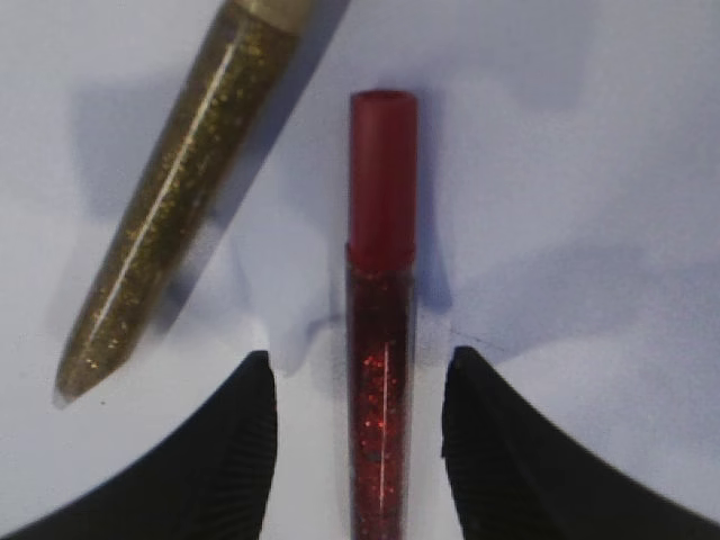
A straight line from the red cap @ (384,151) to the gold glitter glue tube @ (251,39) would be 2.8 cm long.
The true length of the red cap, not its pixel size, is 3.3 cm.
The picture puts the red cap at a depth of 9.6 cm.
